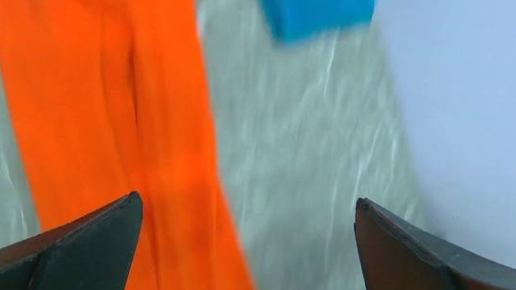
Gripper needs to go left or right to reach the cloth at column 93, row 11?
left
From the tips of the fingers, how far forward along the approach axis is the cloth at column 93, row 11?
0.256 meters
